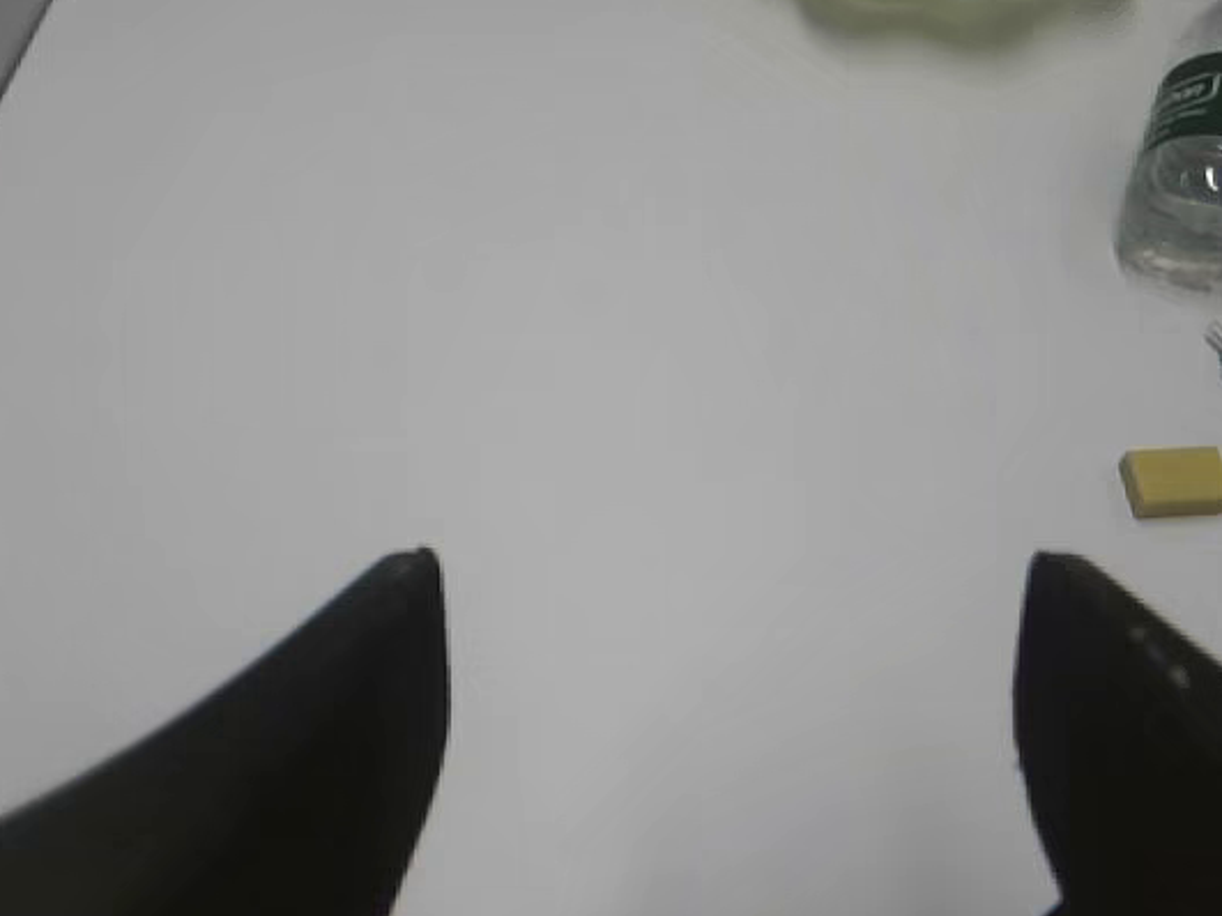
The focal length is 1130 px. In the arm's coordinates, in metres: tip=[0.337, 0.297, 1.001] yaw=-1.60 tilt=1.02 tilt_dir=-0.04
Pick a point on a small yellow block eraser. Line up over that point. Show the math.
Small yellow block eraser: pixel (1170, 479)
Spot straight below the gripper: below the picture
Error right in the picture ≈ 0.159 m
Error up in the picture ≈ 0.152 m
Picture right, in the arm's axes = (cos(yaw), sin(yaw)) = (cos(-1.60), sin(-1.60)) = (-0.029, -1.000)
Picture up, in the arm's axes = (-sin(yaw), cos(yaw)) = (1.000, -0.029)
Move = error right * picture right + error up * picture up = 0.159 * (-0.029, -1.000) + 0.152 * (1.000, -0.029) = (0.147, -0.163) m
Goal = tip + move = (0.337, 0.297) + (0.147, -0.163) = (0.484, 0.134) m
Length of the move = sqrt(0.147^2 + (-0.163)^2) = 0.219 m
Lined up before the move (within 0.02 m)? 0.219 >= 0.02, so no
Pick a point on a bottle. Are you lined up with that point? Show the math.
Bottle: pixel (1211, 192)
Spot straight below the gripper: below the picture
Error right in the picture ≈ 0.184 m
Error up in the picture ≈ 0.250 m
Picture right, in the arm's axes = (cos(yaw), sin(yaw)) = (cos(-1.60), sin(-1.60)) = (-0.029, -1.000)
Picture up, in the arm's axes = (-sin(yaw), cos(yaw)) = (1.000, -0.029)
Move = error right * picture right + error up * picture up = 0.184 * (-0.029, -1.000) + 0.250 * (1.000, -0.029) = (0.245, -0.191) m
Goal = tip + move = (0.337, 0.297) + (0.245, -0.191) = (0.582, 0.106) m
Length of the move = sqrt(0.245^2 + (-0.191)^2) = 0.311 m
Lined up (within 0.02 m)? 0.311 >= 0.02, so no
